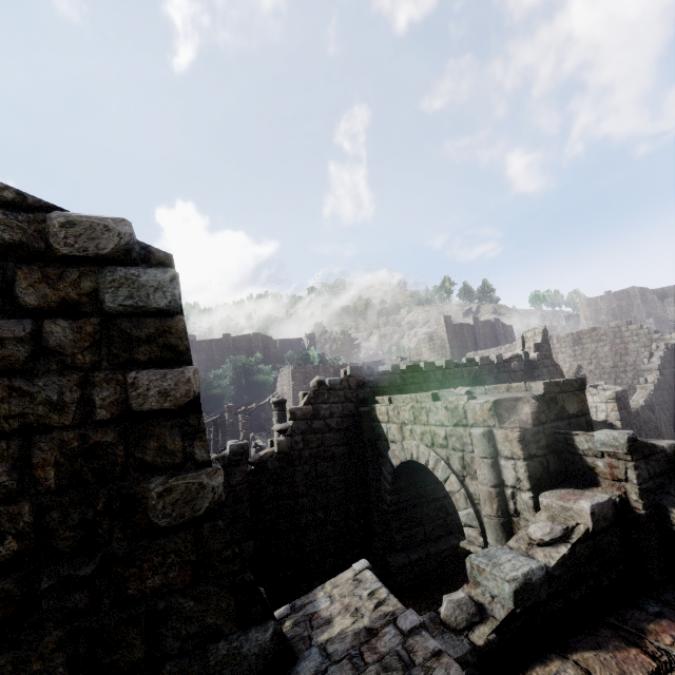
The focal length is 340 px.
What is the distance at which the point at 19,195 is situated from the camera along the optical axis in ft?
9.52

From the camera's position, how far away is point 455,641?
12.4 feet

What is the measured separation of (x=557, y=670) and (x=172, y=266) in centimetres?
586

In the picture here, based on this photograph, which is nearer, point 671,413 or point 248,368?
point 671,413

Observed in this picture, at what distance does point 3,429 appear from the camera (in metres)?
2.57

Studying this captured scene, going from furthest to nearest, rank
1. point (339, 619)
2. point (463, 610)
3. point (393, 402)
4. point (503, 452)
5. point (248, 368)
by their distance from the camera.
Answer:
point (248, 368)
point (393, 402)
point (503, 452)
point (463, 610)
point (339, 619)

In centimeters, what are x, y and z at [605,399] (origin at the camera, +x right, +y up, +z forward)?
(1382, -318, 1738)

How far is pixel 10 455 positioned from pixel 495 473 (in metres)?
6.56

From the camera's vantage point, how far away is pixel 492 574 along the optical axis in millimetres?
4305

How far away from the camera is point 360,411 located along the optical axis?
407 inches

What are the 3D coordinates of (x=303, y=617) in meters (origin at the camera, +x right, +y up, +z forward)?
(-0.39, -3.18, 3.84)

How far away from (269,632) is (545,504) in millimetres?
4511

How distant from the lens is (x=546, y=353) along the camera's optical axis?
15.4m

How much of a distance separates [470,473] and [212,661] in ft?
17.7

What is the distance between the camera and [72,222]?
298cm

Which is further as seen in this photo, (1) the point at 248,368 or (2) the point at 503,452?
(1) the point at 248,368

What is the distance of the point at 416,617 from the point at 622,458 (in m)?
4.29

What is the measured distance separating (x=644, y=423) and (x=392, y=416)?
18505mm

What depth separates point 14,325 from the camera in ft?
8.91

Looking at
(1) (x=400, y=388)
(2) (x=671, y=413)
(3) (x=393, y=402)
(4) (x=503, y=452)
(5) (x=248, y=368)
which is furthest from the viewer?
(5) (x=248, y=368)

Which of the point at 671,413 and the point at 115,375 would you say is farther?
the point at 671,413

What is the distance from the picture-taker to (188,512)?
115 inches

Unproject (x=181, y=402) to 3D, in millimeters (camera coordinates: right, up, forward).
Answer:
(-1406, -586, 3051)
